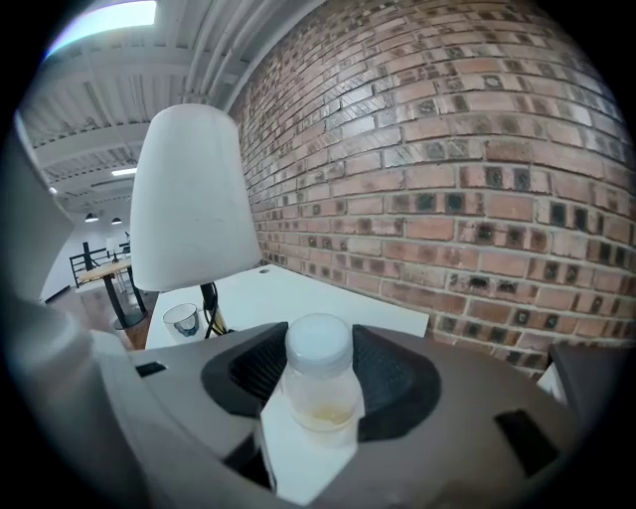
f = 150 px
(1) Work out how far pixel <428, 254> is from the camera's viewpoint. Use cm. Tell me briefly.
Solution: The distance from the camera to pixel <428, 254> is 32.0cm.
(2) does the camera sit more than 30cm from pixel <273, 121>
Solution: yes
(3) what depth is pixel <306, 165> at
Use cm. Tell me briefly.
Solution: Pixel <306, 165> lies at roughly 54.4cm from the camera.
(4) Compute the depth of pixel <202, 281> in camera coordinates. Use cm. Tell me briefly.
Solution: Along the camera's viewing axis, pixel <202, 281> is 11.3cm out.
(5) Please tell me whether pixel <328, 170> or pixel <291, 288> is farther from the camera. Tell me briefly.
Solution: Of pixel <328, 170> and pixel <291, 288>, the one farther from the camera is pixel <291, 288>.
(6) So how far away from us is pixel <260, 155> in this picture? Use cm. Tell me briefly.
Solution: Pixel <260, 155> lies at roughly 77.9cm from the camera.
